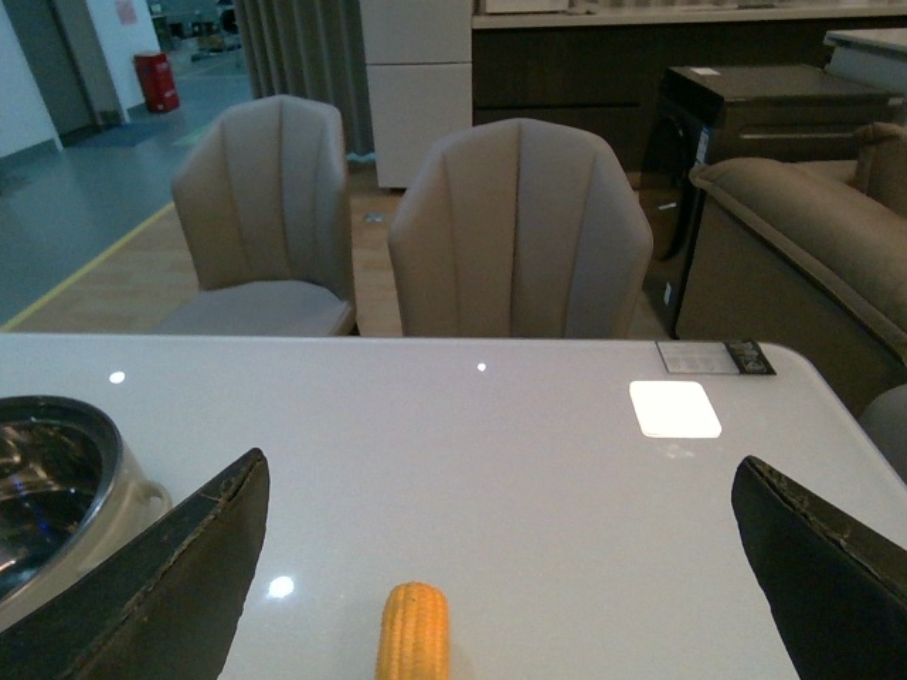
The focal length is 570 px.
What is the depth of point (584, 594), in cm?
46.2
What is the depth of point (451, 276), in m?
1.03
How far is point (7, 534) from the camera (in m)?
0.46
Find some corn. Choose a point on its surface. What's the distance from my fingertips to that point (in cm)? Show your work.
Where the fingertips would meet: pixel (498, 473), depth ≈ 10.0 cm
Corn: pixel (414, 652), depth ≈ 35.7 cm
Forward = object depth − fingertip depth = 35.7 − 10.0 = 25.7 cm
Right of the fingertips ≈ -3.3 cm
Down from the fingertips ≈ 17.2 cm
Total distance = √(forward² + right² + down²) = √(25.7² + (-3.3)² + 17.2²) = 31.1 cm
